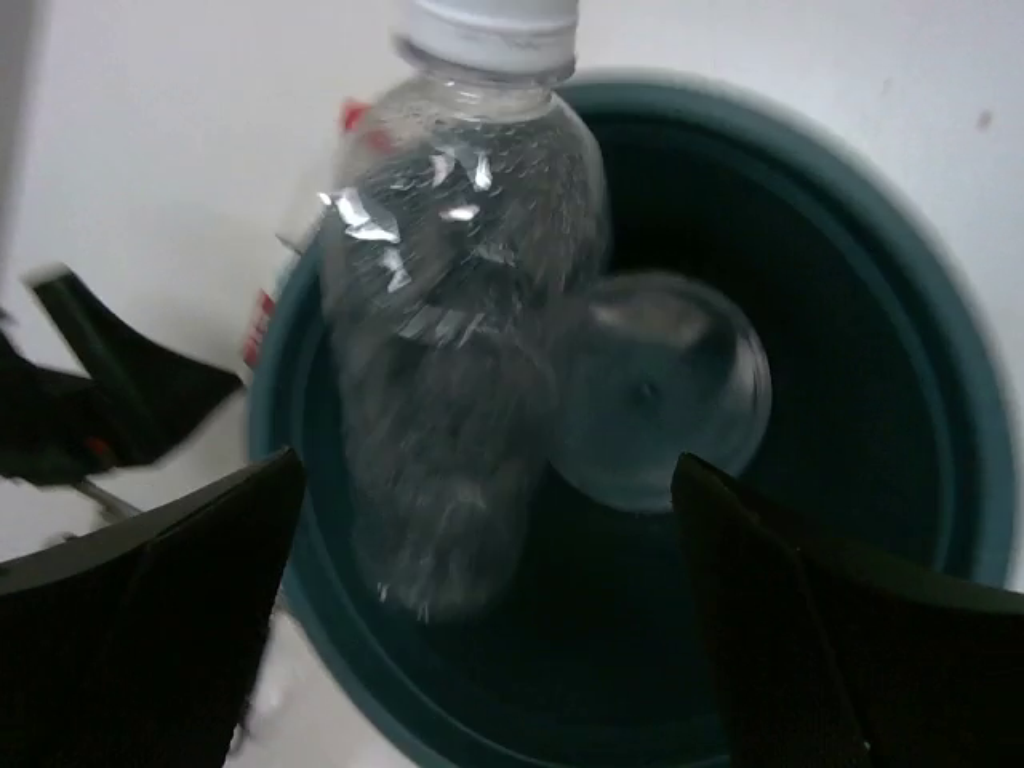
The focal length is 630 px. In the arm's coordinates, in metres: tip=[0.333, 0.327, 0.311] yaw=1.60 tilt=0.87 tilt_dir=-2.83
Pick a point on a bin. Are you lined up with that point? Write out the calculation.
Bin: pixel (896, 306)
Spot straight below the gripper: (637, 392)
Offset right in the image ≈ 0.099 m
Offset up in the image ≈ 0.041 m
Image right, in the arm's axes = (cos(yaw), sin(yaw)) = (cos(1.60), sin(1.60)) = (-0.029, 1.000)
Image up, in the arm's axes = (-sin(yaw), cos(yaw)) = (-1.000, -0.029)
Move = offset right * image right + offset up * image up = 0.099 * (-0.029, 1.000) + 0.041 * (-1.000, -0.029) = (-0.044, 0.098) m
Target = tip + move = (0.333, 0.327) + (-0.044, 0.098) = (0.289, 0.425) m
Length of the move = sqrt((-0.044)^2 + 0.098^2) = 0.107 m
Lined up (within 0.02 m)? 0.107 >= 0.02, so no
